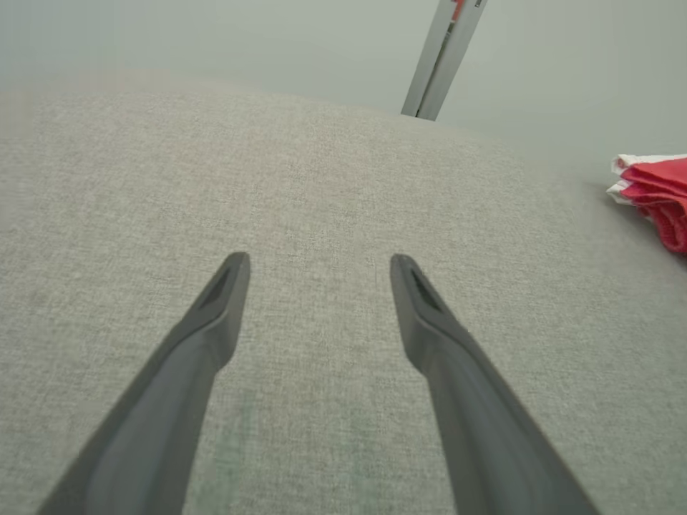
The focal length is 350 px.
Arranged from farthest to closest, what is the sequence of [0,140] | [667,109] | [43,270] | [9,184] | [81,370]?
[667,109]
[0,140]
[9,184]
[43,270]
[81,370]

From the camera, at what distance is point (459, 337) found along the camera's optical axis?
7.9 centimetres

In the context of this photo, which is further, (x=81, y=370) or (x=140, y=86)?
(x=140, y=86)

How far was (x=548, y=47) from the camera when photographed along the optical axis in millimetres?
639

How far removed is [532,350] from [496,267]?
0.187ft

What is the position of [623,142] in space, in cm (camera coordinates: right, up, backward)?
(59.2, 24.4, -76.8)

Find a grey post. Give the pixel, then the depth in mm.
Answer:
(444, 57), 648 mm

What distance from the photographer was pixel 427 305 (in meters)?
0.089

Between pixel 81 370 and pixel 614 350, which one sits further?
pixel 614 350

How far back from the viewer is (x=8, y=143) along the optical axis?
217 millimetres

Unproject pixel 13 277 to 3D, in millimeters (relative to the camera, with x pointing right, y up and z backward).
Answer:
(-161, -10, -151)

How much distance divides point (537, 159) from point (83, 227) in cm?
41.1

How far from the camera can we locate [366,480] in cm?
13.9

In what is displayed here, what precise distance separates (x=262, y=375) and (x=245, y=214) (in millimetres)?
104

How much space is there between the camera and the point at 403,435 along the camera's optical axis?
0.502 ft

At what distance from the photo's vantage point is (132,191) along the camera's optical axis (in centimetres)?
20.7

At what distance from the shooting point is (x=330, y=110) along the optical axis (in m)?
0.360

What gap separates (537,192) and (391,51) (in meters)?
0.460
